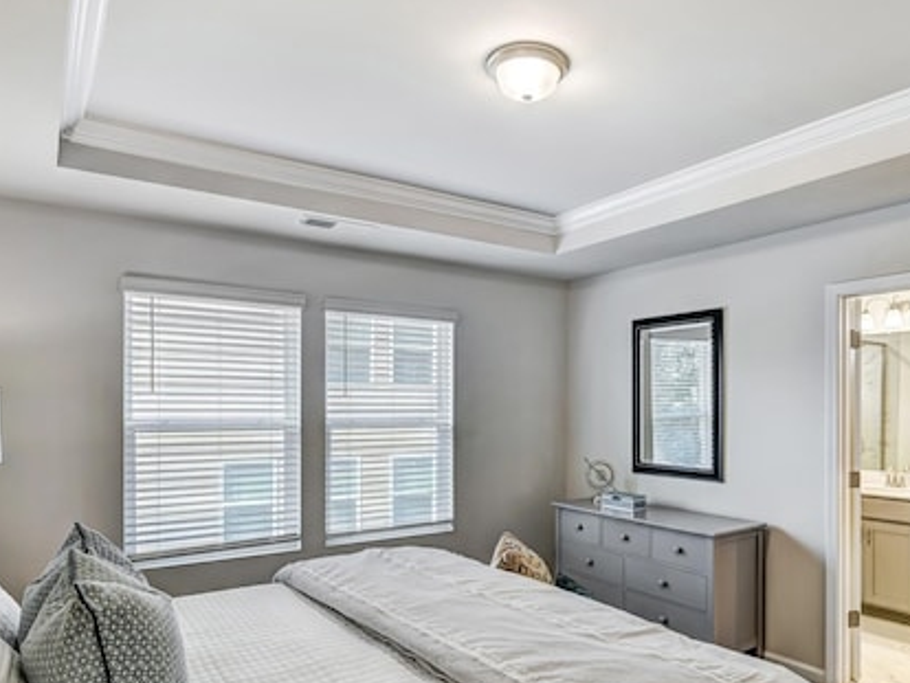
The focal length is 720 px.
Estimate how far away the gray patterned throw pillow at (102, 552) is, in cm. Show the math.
Edge pixels: (16, 639), (145, 577)
Physical span ≈ 35.3 cm
Span in the image = √((145 − 16)² + (639 − 577)²) = 143 px
Distance from the camera = focal length × physical span ÷ span in the image = 720 × 35.3 ÷ 143 = 177.7 cm
